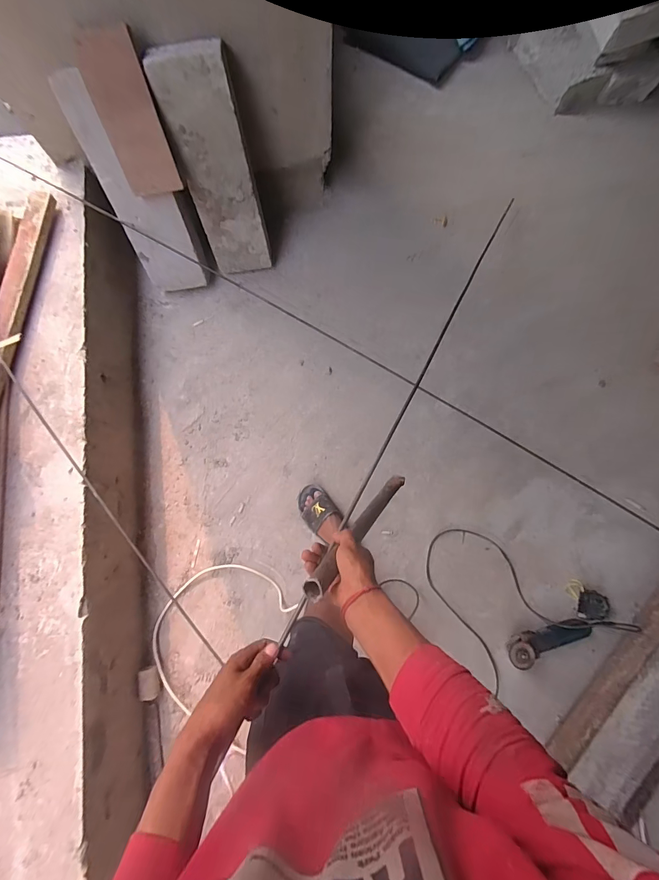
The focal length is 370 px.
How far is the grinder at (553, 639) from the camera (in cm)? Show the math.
Edge pixels: (510, 662), (586, 621)
Actual size ≈ 25.7 cm
Size in pixels = √((586 - 510)² + (662 - 621)²) = 86 px
Depth = focal length · actual size / size in pixels = 370 · 25.7 / 86 = 110.6 cm
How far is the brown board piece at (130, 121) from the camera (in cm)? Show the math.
Edge pixels: (97, 26), (156, 196)
Actual size ≈ 45.8 cm
Size in pixels = √((156 - 97)² + (196 - 26)²) = 180 px
Depth = focal length · actual size / size in pixels = 370 · 45.8 / 180 = 94.1 cm
